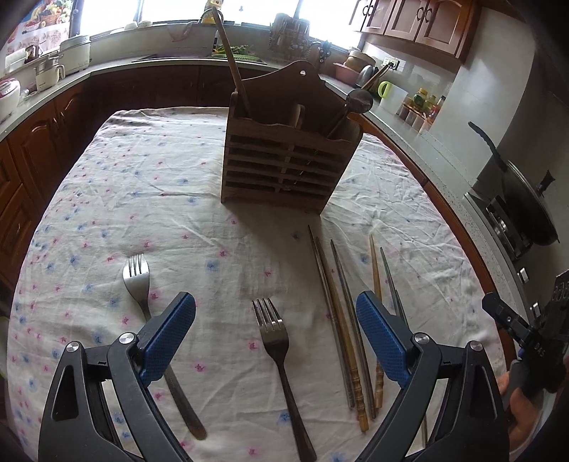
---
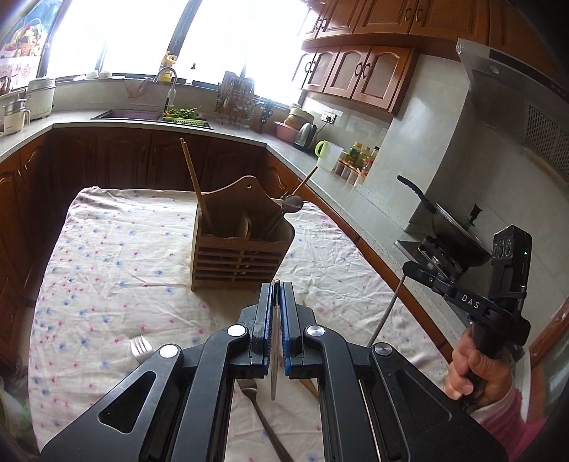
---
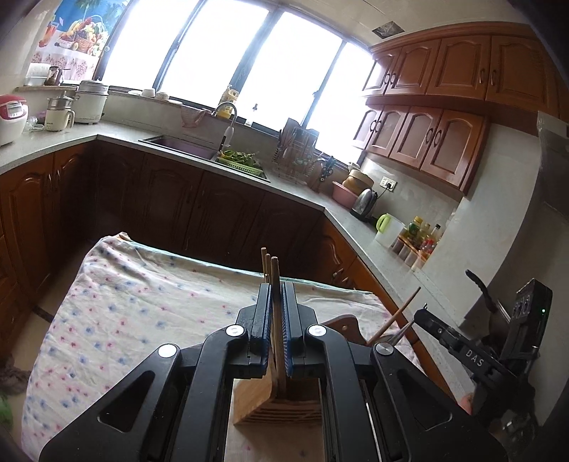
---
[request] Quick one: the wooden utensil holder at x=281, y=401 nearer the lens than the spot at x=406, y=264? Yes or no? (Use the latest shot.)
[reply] Yes
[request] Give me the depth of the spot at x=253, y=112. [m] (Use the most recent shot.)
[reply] 1.522 metres from the camera.
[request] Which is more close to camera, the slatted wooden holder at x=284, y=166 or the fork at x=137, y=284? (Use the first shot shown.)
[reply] Should be the fork.
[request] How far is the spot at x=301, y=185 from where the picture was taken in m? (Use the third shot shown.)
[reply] I'd estimate 1.600 metres.
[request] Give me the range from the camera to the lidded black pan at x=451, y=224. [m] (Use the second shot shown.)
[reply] Around 0.541 metres.
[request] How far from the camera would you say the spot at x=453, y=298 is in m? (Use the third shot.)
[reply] I'd say 0.654 metres.
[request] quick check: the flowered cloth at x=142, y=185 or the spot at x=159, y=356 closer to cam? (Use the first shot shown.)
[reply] Looks like the spot at x=159, y=356.
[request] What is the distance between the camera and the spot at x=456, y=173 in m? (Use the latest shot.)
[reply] Looks like 0.720 metres.
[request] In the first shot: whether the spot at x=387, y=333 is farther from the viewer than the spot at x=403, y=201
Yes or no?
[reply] No
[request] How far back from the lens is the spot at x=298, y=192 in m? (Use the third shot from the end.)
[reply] The depth is 0.281 metres.
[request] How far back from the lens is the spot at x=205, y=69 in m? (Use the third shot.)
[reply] About 1.385 metres.
